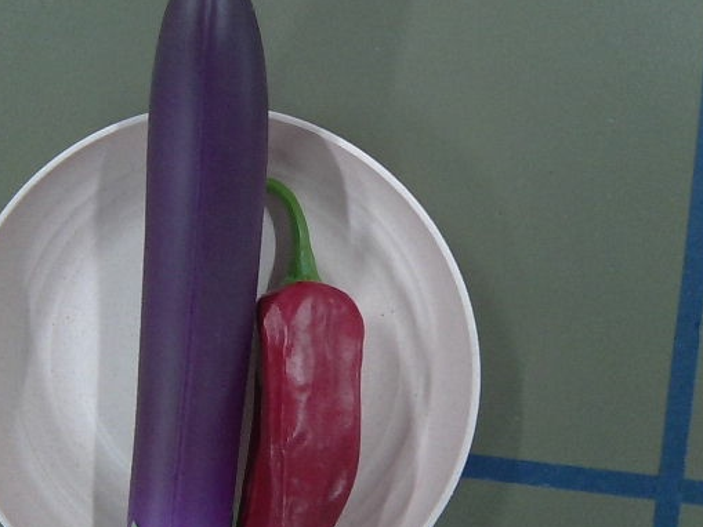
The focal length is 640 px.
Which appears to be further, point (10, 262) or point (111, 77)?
point (111, 77)

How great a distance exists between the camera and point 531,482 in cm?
26.6

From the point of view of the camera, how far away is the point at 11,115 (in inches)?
10.57

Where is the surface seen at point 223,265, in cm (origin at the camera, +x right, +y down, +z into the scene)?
(-4.2, 0.1, 20.9)

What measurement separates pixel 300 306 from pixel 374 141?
8.1cm

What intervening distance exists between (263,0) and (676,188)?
0.609 ft

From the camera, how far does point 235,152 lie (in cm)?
20.4

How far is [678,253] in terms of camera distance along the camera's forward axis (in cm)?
26.5

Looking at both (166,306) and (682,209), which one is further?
(682,209)

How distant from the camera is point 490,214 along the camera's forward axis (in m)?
0.266

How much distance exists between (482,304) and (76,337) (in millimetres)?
169

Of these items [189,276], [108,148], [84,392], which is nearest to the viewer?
[189,276]

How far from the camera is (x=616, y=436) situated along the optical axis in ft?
0.872

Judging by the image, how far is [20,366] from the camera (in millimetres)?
256

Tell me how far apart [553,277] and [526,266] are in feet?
0.037

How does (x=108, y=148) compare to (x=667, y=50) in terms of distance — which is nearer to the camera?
(x=108, y=148)

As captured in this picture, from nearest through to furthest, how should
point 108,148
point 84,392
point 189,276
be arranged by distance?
point 189,276 < point 108,148 < point 84,392

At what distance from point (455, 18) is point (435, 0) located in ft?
0.036

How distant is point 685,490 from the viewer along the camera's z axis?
10.46 inches

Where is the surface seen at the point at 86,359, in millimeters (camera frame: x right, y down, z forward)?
(-111, 40, 263)

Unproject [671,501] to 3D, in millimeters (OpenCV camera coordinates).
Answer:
(129, 96, 266)

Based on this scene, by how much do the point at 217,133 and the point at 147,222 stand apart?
0.040 metres

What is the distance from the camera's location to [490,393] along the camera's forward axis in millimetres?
266
